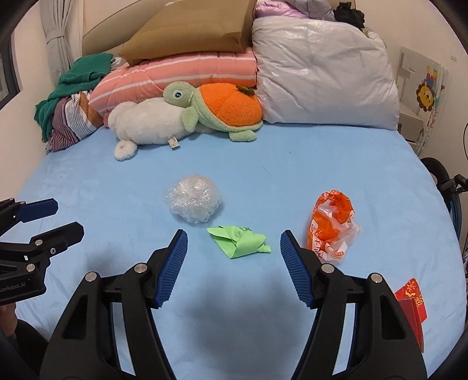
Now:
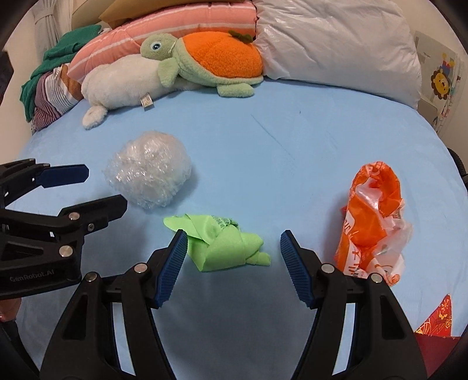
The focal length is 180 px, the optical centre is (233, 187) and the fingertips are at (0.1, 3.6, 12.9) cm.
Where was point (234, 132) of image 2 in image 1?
[244, 171]
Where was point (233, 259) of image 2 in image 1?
[250, 249]
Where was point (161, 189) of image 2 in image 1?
[205, 211]
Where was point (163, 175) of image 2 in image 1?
[207, 203]
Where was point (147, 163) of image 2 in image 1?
[198, 196]
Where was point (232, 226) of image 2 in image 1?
[248, 230]
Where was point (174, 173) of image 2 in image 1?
[213, 202]
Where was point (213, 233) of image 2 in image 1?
[238, 235]
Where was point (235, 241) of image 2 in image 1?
[251, 239]
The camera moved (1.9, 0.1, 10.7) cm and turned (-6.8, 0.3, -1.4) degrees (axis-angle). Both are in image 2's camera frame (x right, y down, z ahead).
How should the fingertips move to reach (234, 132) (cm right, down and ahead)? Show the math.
In image 1: (244, 171)
Lens distortion: too large to triangulate
Depth: about 21.5 cm
Right of the camera: about 0.1 cm
Down from the camera: about -6.9 cm
Offset = (right, down, depth) - fingertips = (0.1, -6.9, 21.5) - (0.1, 3.6, 12.9) = (0.0, -10.5, 8.6) cm
Would the fingertips close on that exact spot? no
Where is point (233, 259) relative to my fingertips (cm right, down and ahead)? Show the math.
In image 1: (250, 249)
Lens distortion: small
Corrected for the turn = (250, 249) rotated by (6.8, -0.3, 1.4) degrees = (247, 226)
Shift in y = 226 - 259 = -33 px
Pixels from centre = 226 - 187 = 39 px
Depth = (focal length * move down - pixels from centre * move ahead) / shift = (180 * 0.1 - 39 * 10.7) / (-33) = (18 - 417.3) / (-33) = -399.3 / (-33) = 12.1 cm
Right of the camera: about 0.0 cm
Down from the camera: about 5.1 cm
Offset = (right, down, depth) - fingertips = (0.0, 5.1, 12.1) - (0.1, 3.6, 12.9) = (-0.1, 1.5, -0.8) cm
Would the fingertips close on that exact spot? maybe
